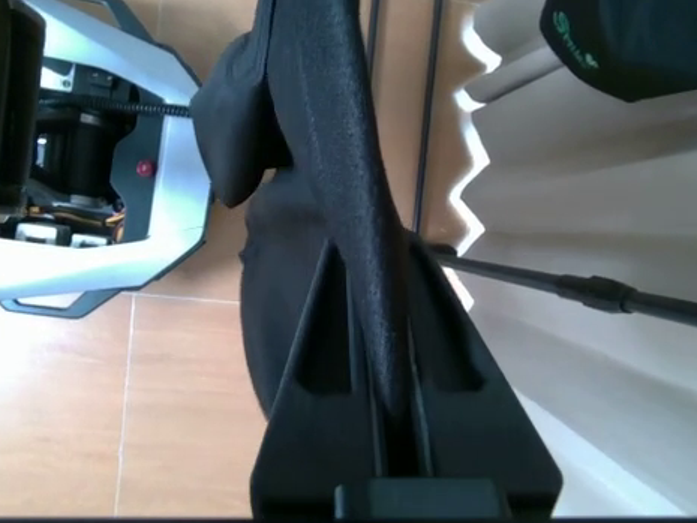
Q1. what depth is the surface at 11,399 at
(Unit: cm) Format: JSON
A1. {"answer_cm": 107.6}

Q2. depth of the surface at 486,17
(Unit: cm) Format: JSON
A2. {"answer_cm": 112.0}

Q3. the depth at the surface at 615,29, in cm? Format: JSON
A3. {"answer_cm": 48.7}

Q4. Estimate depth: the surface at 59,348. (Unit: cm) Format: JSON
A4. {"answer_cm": 108.8}

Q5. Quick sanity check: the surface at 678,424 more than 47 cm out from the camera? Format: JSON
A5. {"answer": true}

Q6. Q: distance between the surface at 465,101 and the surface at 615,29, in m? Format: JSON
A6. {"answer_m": 0.748}

